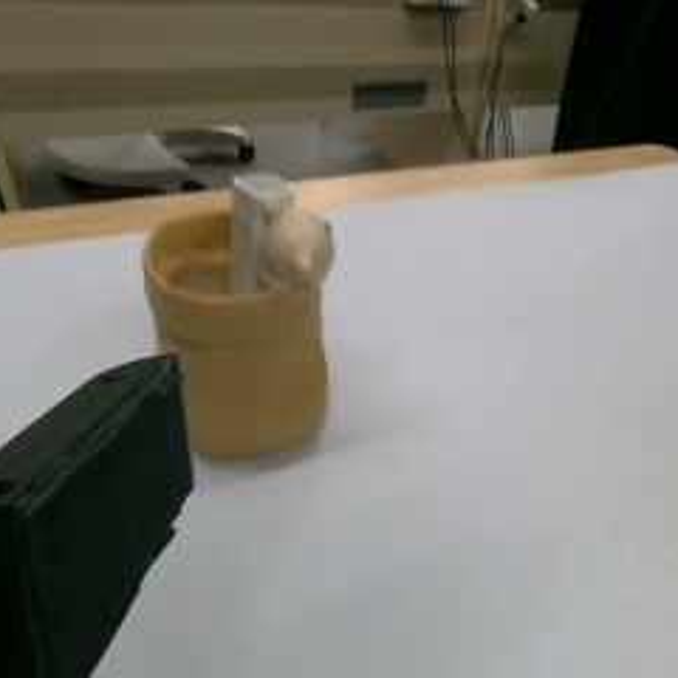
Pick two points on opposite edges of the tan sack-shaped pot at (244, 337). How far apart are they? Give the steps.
Physical size ≈ 10.5 cm
Opposite edges: (218, 215), (266, 453)
Size in pixels = sqrt((266 - 218)^2 + (453 - 215)^2) = 243 px
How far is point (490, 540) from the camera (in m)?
0.239
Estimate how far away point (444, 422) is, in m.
0.289
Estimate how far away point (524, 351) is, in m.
0.339
